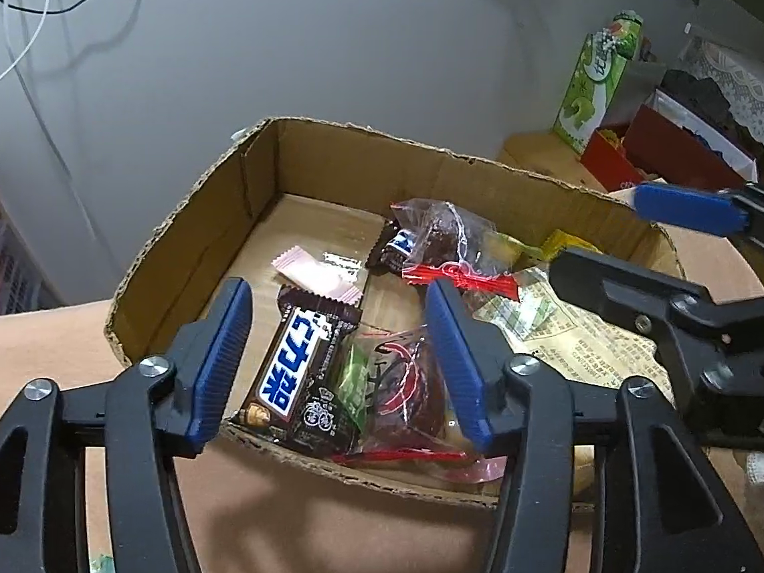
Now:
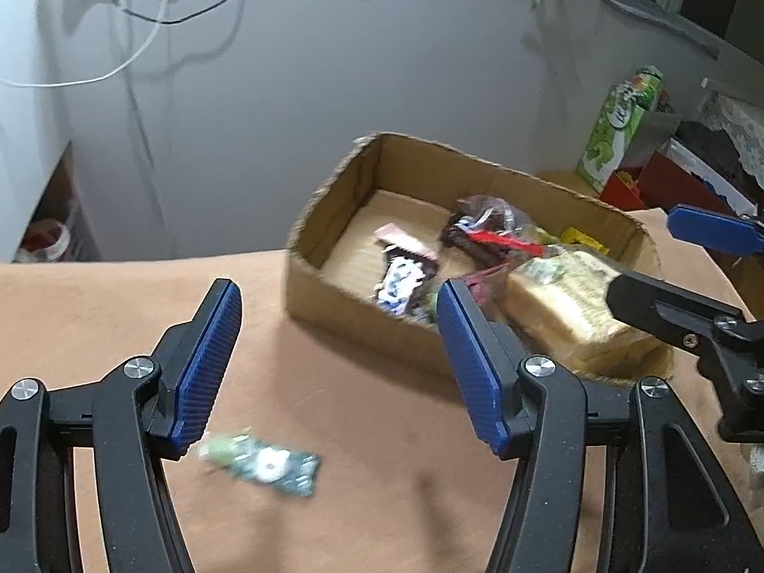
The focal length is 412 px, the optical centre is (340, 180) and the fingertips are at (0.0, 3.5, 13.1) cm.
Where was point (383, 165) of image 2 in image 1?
[284, 161]
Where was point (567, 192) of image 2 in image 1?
[550, 181]
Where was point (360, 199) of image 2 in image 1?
[257, 211]
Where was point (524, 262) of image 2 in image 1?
[488, 303]
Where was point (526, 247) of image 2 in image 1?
[492, 284]
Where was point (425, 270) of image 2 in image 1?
[335, 324]
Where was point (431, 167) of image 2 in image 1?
[348, 160]
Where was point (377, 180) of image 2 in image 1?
[281, 181]
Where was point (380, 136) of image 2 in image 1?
[273, 124]
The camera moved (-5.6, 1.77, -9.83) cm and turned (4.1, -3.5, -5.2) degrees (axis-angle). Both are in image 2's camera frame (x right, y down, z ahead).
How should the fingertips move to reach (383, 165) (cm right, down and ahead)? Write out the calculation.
Match in image 1: (284, 161)
Lens distortion: small
Without the rotation = (284, 161) rotated by (-4.1, 3.5, 5.2) degrees = (310, 187)
Disparity in x = 310 − 383 = -73 px
Pixels from centre = 310 − 340 = -30 px
Depth = (focal length × move right − pixels from centre × move ahead) / disparity = (412 × (-5.6) − (-30) × (-9.83)) / (-73) = (-2307.2 − 294.9) / (-73) = -2602.1 / (-73) = 35.6 cm
Right of the camera = (x − centre x) × depth / focal length = (383 − 340) × 35.6 / 412 = 3.7 cm
Down from the camera = (y − centre y) × depth / focal length = (165 − 180) × 35.6 / 412 = -1.3 cm
Offset = (right, down, depth) − fingertips = (3.7, -1.3, 35.6) − (0.0, 3.5, 13.1) = (3.7, -4.8, 22.5) cm
Between the fingers? no
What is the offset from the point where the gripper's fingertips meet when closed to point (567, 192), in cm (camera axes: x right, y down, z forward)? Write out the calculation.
Match in image 1: (550, 181)
Lens distortion: noticeable, but triangulation still works here
Without the rotation = (550, 181) rotated by (-4.1, 3.5, 5.2) degrees = (581, 232)
Disparity in y = 232 − 192 = 40 px
Pixels from centre = 232 − 180 = 52 px
Depth = (focal length × move down − pixels from centre × move ahead) / disparity = (412 × 1.77 − 52 × (-9.83)) / 40 = (729.24 − (-511.16)) / 40 = 1240.4 / 40 = 31.0 cm
Right of the camera ≈ 19.2 cm
Down from the camera ≈ 1.0 cm
Offset = (right, down, depth) − fingertips = (19.2, 1.0, 31.0) − (0.0, 3.5, 13.1) = (19.2, -2.5, 17.9) cm
Between the fingers? no
